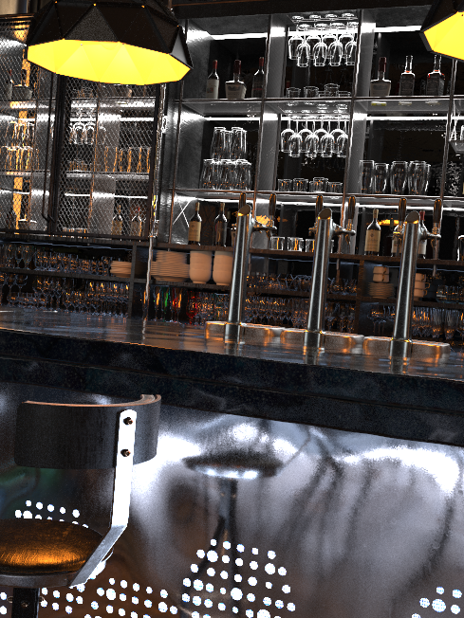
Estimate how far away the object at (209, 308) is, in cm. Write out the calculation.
Edge pixels: (209, 292), (208, 321)
Real span ~ 19.3 cm
Span in the image = sqrt((209 - 208)**2 + (321 - 292)**2) = 29 px
Focal length ~ 840 px
Depth = focal length * real span / span in the image = 840 * 19.3 / 29 = 559.0 cm
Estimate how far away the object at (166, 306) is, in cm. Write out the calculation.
Edge pixels: (166, 286), (167, 321)
Real span ~ 23.4 cm
Span in the image = sqrt((167 - 166)**2 + (321 - 286)**2) = 35 px
Depth = focal length * real span / span in the image = 840 * 23.4 / 35 = 561.6 cm
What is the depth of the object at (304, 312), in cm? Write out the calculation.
Edge pixels: (305, 299), (301, 328)
Real span ~ 18.4 cm
Span in the image = sqrt((305 - 301)**2 + (328 - 299)**2) = 29 px
Depth = focal length * real span / span in the image = 840 * 18.4 / 29 = 533.0 cm
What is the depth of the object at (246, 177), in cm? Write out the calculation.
Edge pixels: (245, 160), (245, 190)
Real span ~ 19.9 cm
Span in the image = 190 - 160 = 30 px
Depth = focal length * real span / span in the image = 840 * 19.9 / 30 = 557.2 cm
